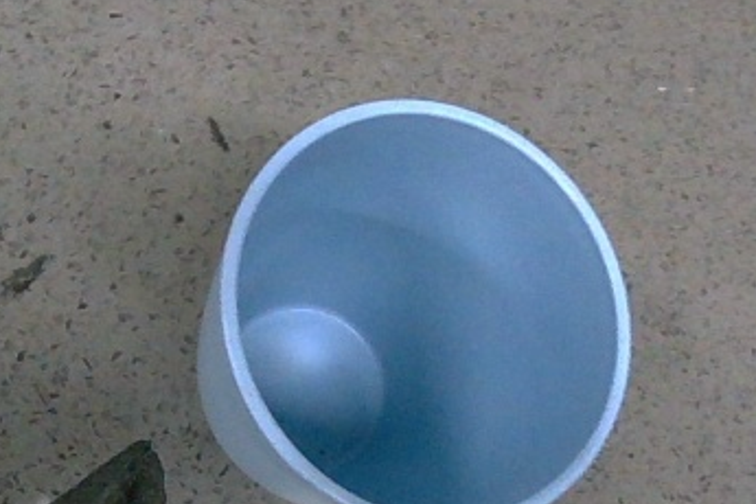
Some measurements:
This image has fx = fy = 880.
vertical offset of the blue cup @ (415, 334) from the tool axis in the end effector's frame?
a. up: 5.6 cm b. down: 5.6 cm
b
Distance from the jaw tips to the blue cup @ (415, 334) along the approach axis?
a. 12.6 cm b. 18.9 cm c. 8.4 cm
a
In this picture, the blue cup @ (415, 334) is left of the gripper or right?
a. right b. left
b
